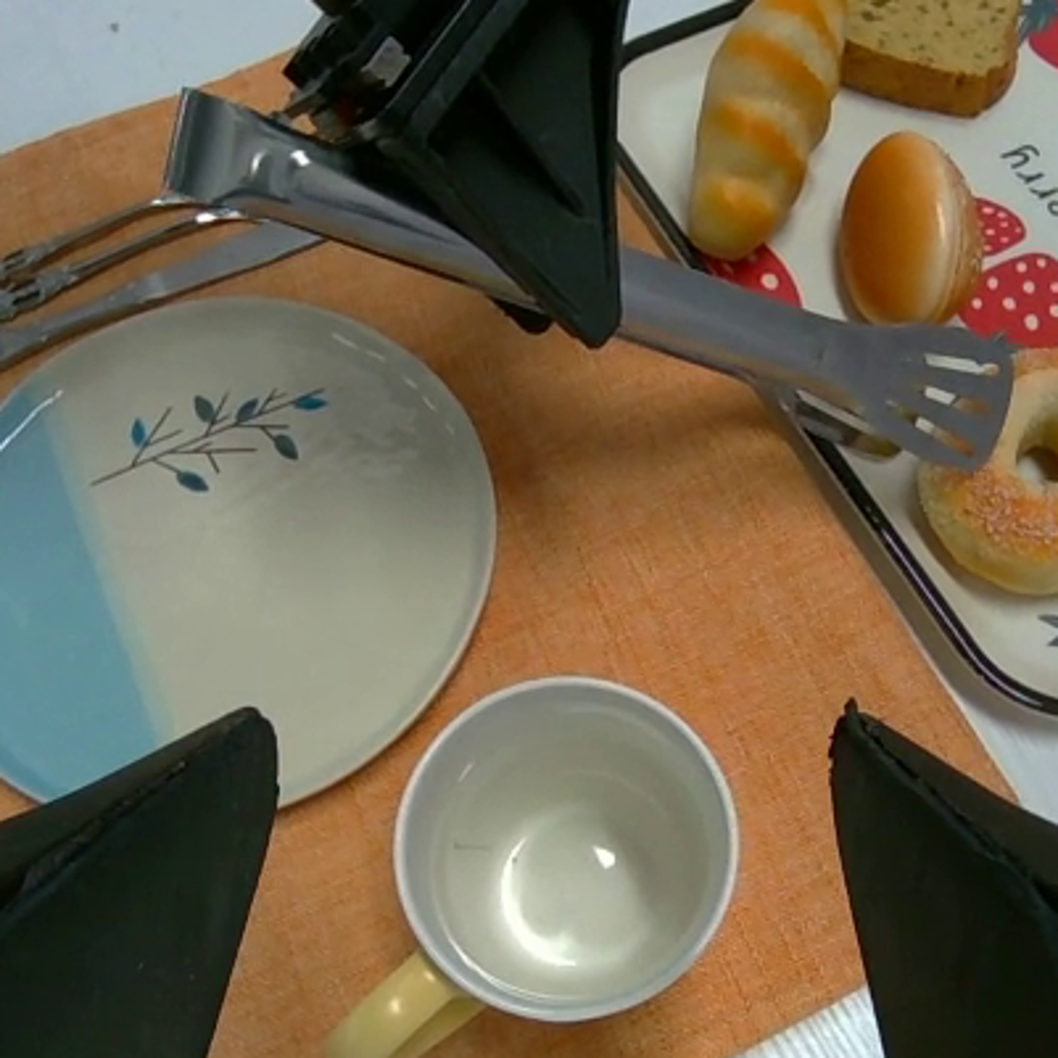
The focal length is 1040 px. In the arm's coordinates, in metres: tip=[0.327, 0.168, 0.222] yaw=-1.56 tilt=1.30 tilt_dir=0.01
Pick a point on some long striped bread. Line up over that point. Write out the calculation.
Long striped bread: pixel (763, 93)
Spot straight below the gripper: (570, 920)
Gap right in the picture ≈ 0.068 m
Gap up in the picture ≈ 0.299 m
Picture right, in the arm's axes = (cos(yaw), sin(yaw)) = (cos(-1.56), sin(-1.56)) = (0.011, -1.000)
Picture up, in the arm's axes = (-sin(yaw), cos(yaw)) = (1.000, 0.011)
Move = gap right · picture right + gap up · picture up = 0.068 · (0.011, -1.000) + 0.299 · (1.000, 0.011) = (0.300, -0.065) m
Goal = tip + move = (0.327, 0.168) + (0.300, -0.065) = (0.627, 0.103) m
Distance to move = √(0.300² + (-0.065)²) = 0.307 m
Lined up to begin with (within 0.02 m)? 0.307 ≥ 0.02, so no
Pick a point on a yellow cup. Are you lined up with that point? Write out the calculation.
Yellow cup: pixel (568, 845)
Spot straight below the gripper: (570, 920)
Gap right in the picture ≈ -0.002 m
Gap up in the picture ≈ 0.023 m
Picture right, in the arm's axes = (cos(yaw), sin(yaw)) = (cos(-1.56), sin(-1.56)) = (0.011, -1.000)
Picture up, in the arm's axes = (-sin(yaw), cos(yaw)) = (1.000, 0.011)
Move = gap right · picture right + gap up · picture up = -0.002 · (0.011, -1.000) + 0.023 · (1.000, 0.011) = (0.023, 0.002) m
Goal = tip + move = (0.327, 0.168) + (0.023, 0.002) = (0.350, 0.170) m
Distance to move = √(0.023² + 0.002²) = 0.023 m
Lined up (within 0.02 m)? 0.023 ≥ 0.02, so no
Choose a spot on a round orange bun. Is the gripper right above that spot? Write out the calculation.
Round orange bun: pixel (914, 222)
Spot straight below the gripper: (570, 920)
Gap right in the picture ≈ 0.123 m
Gap up in the picture ≈ 0.247 m
Picture right, in the arm's axes = (cos(yaw), sin(yaw)) = (cos(-1.56), sin(-1.56)) = (0.011, -1.000)
Picture up, in the arm's axes = (-sin(yaw), cos(yaw)) = (1.000, 0.011)
Move = gap right · picture right + gap up · picture up = 0.123 · (0.011, -1.000) + 0.247 · (1.000, 0.011) = (0.248, -0.120) m
Goal = tip + move = (0.327, 0.168) + (0.248, -0.120) = (0.575, 0.048) m
Distance to move = √(0.248² + (-0.120)²) = 0.276 m
Lined up (within 0.02 m)? 0.276 ≥ 0.02, so no
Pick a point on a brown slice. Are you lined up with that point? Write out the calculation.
Brown slice: pixel (927, 27)
Spot straight below the gripper: (570, 920)
Gap right in the picture ≈ 0.147 m
Gap up in the picture ≈ 0.372 m
Picture right, in the arm's axes = (cos(yaw), sin(yaw)) = (cos(-1.56), sin(-1.56)) = (0.011, -1.000)
Picture up, in the arm's axes = (-sin(yaw), cos(yaw)) = (1.000, 0.011)
Move = gap right · picture right + gap up · picture up = 0.147 · (0.011, -1.000) + 0.372 · (1.000, 0.011) = (0.374, -0.143) m
Goal = tip + move = (0.327, 0.168) + (0.374, -0.143) = (0.701, 0.025) m
Distance to move = √(0.374² + (-0.143)²) = 0.400 m
Lined up (within 0.02 m)? 0.400 ≥ 0.02, so no
